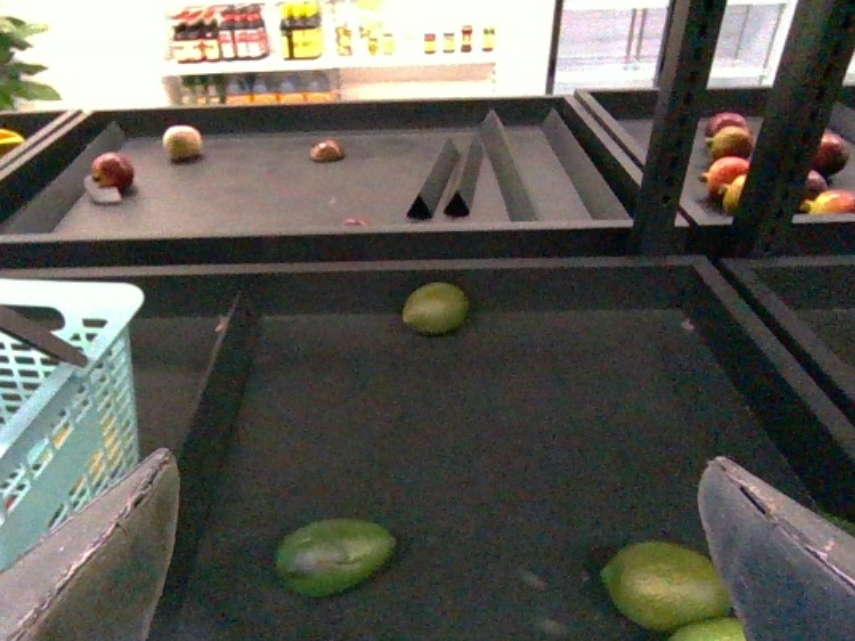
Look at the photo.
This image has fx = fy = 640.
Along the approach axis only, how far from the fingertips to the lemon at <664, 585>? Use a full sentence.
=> For the fingertips to be even with the lemon at <664, 585>, the arm must advance 231mm.
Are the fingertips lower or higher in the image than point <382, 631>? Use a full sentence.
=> The fingertips are higher in the image.
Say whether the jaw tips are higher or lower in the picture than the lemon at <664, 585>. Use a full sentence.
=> The jaw tips are higher in the picture.
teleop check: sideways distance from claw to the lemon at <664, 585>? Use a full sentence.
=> Laterally, the lemon at <664, 585> lies away from the gripper tips by 194mm to the right.
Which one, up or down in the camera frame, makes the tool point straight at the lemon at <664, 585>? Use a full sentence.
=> In the wrist camera image, pointing straight at the lemon at <664, 585> requires the gripper to move down.
